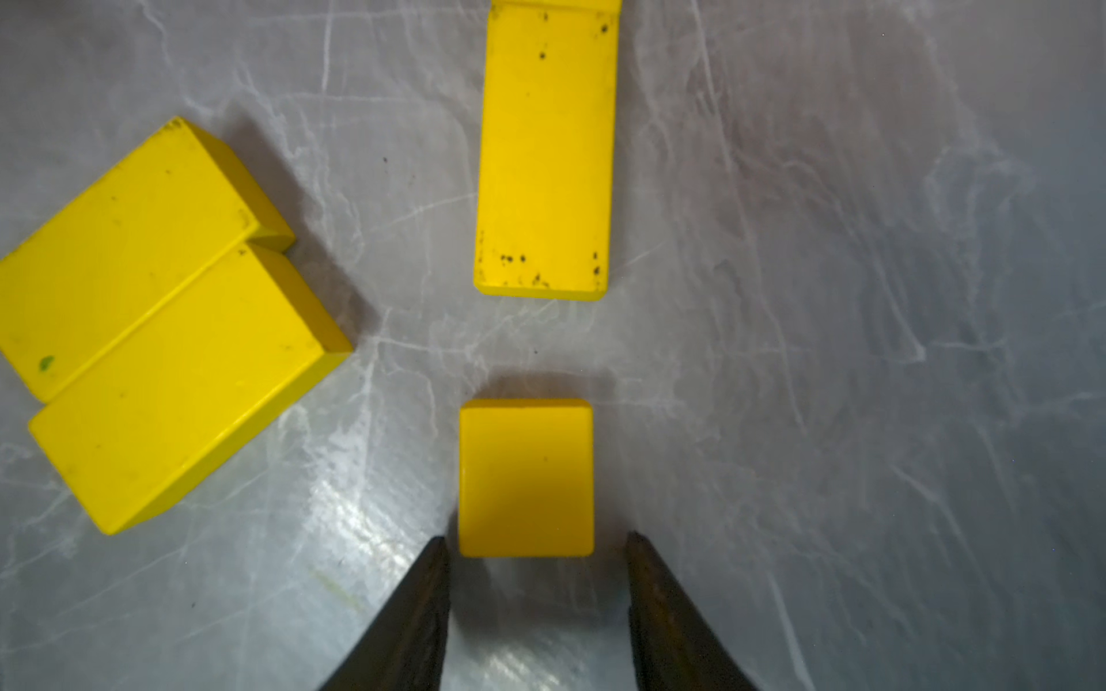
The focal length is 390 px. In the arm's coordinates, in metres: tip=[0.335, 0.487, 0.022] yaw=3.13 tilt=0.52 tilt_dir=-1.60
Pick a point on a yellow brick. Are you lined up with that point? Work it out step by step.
Yellow brick: pixel (239, 344)
Spot straight below the gripper: (543, 558)
Offset right in the image: about -0.069 m
Offset up in the image: about 0.048 m
Image right, in the arm's axes = (cos(yaw), sin(yaw)) = (cos(3.13), sin(3.13)) = (-1.000, 0.012)
Image up, in the arm's axes = (-sin(yaw), cos(yaw)) = (-0.012, -1.000)
Move = offset right * image right + offset up * image up = -0.069 * (-1.000, 0.012) + 0.048 * (-0.012, -1.000) = (0.068, -0.049) m
New position = tip + move = (0.335, 0.487) + (0.068, -0.049) = (0.403, 0.438) m
Distance to move = sqrt(0.068^2 + (-0.049)^2) = 0.084 m
Lined up (within 0.02 m)? 0.084 >= 0.02, so no
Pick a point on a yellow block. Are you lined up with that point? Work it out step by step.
Yellow block: pixel (547, 147)
Spot straight below the gripper: (543, 558)
Offset right in the image: about 0.000 m
Offset up in the image: about 0.091 m
Image right, in the arm's axes = (cos(yaw), sin(yaw)) = (cos(3.13), sin(3.13)) = (-1.000, 0.012)
Image up, in the arm's axes = (-sin(yaw), cos(yaw)) = (-0.012, -1.000)
Move = offset right * image right + offset up * image up = 0.000 * (-1.000, 0.012) + 0.091 * (-0.012, -1.000) = (-0.001, -0.091) m
New position = tip + move = (0.335, 0.487) + (-0.001, -0.091) = (0.334, 0.396) m
Distance to move = sqrt((-0.001)^2 + (-0.091)^2) = 0.091 m
Lined up (within 0.02 m)? 0.091 >= 0.02, so no
